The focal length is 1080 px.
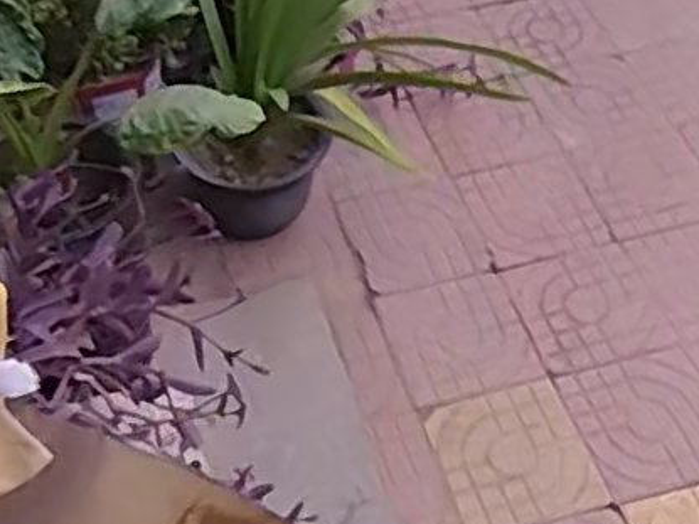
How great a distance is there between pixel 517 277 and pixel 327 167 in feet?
1.480

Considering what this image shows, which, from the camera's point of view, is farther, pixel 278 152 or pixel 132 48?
pixel 278 152

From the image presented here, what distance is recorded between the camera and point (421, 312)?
202.6cm

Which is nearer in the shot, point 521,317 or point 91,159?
point 91,159

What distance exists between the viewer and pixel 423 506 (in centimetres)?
176.7

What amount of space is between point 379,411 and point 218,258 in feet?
1.384

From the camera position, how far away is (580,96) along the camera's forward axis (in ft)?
7.877

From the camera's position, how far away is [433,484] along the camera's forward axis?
5.882 feet

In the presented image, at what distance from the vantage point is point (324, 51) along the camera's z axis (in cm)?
194.9

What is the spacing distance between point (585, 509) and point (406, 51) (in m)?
0.914

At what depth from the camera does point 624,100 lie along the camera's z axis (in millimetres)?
2412

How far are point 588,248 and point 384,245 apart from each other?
396mm

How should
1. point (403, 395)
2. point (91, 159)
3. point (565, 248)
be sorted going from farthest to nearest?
point (565, 248) > point (403, 395) > point (91, 159)

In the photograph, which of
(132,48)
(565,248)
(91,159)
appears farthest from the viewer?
(565,248)

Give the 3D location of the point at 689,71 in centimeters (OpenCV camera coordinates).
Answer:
(77.1, -43.3, 248.6)

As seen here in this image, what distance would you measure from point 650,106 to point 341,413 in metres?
1.053

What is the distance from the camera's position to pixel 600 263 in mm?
2101

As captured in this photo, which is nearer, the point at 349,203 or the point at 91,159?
the point at 91,159

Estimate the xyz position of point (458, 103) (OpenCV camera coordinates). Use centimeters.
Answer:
(23.8, -34.5, 235.6)

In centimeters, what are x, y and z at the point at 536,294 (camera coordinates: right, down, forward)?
(35.1, 6.0, 205.2)

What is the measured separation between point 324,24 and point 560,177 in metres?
0.650

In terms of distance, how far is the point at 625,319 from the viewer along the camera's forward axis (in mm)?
2019

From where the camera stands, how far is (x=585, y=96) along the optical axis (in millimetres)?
2398
